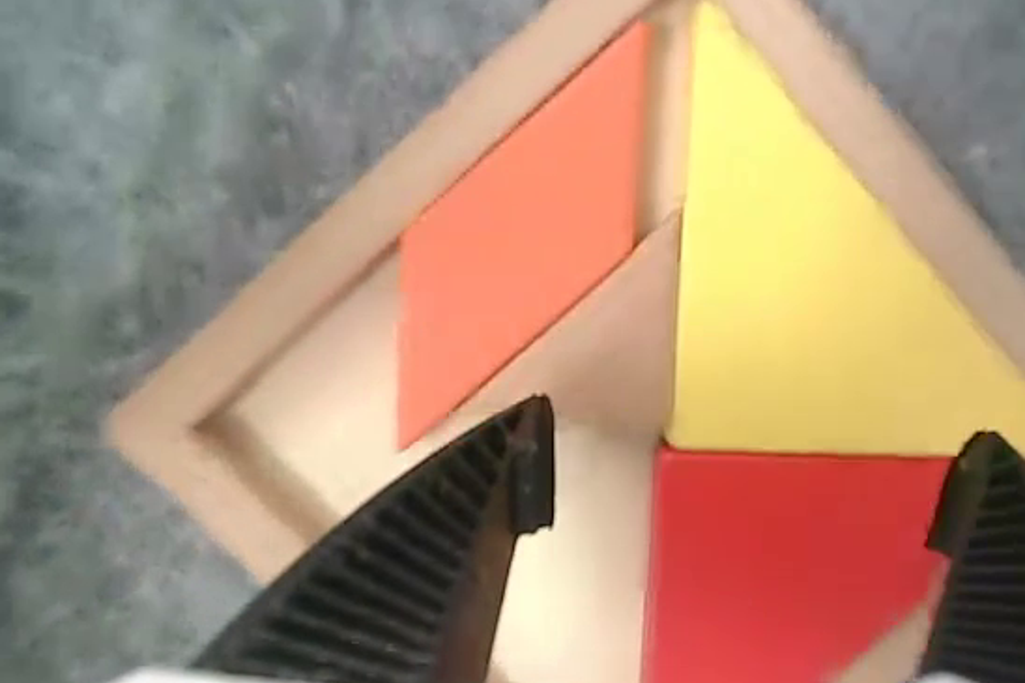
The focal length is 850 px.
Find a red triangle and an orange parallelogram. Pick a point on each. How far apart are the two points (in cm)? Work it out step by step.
Red triangle: at (786, 594), depth ≈ 13.9 cm
Orange parallelogram: at (515, 257), depth ≈ 13.5 cm
Difference in the image plane ≈ 7.0 cm
Depth difference = 13.9 - 13.5 = 0.4 cm
Straight-line distance = √(difference in the image plane² + depth difference²) = √(7.0² + 0.4²) = 7.0 cm
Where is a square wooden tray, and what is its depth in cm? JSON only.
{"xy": [339, 294], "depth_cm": 13.7}
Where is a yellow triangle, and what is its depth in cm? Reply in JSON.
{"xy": [805, 294], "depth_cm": 13.5}
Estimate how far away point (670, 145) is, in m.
0.137
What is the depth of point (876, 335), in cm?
13.7
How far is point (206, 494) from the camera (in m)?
0.140
